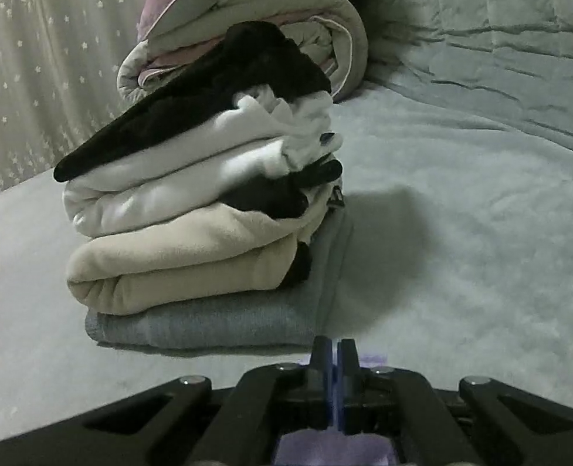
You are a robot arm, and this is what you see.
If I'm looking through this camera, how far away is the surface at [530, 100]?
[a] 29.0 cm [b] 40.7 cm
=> b
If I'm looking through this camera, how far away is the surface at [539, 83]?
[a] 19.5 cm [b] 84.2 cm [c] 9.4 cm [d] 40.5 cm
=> d
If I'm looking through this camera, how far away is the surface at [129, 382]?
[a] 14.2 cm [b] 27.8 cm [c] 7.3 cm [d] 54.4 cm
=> b
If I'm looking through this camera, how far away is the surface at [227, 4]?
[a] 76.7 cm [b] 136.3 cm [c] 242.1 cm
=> a
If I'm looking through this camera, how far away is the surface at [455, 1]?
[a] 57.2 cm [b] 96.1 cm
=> a
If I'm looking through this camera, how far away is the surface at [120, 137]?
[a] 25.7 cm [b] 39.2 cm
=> a
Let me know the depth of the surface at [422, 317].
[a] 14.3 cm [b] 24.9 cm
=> b
